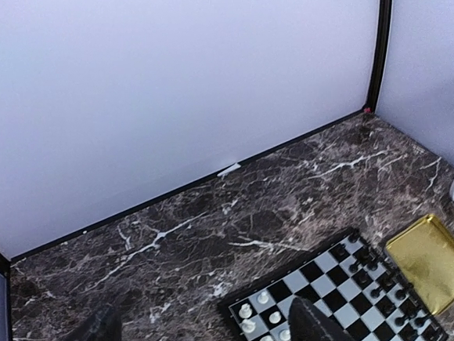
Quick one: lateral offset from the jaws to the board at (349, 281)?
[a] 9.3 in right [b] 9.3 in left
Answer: a
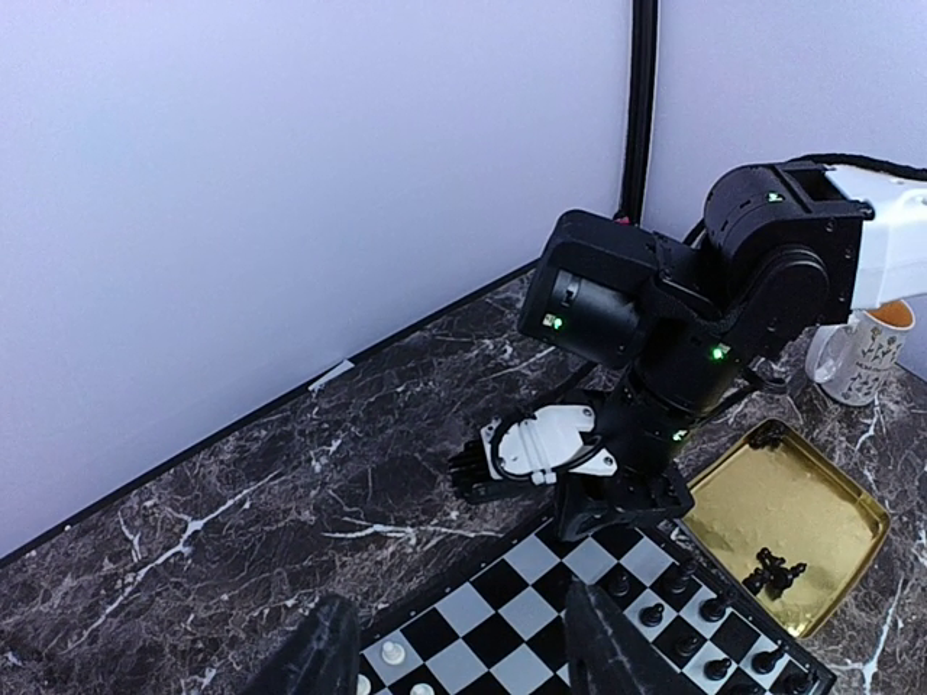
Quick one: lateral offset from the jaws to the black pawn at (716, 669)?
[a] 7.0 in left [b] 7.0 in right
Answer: b
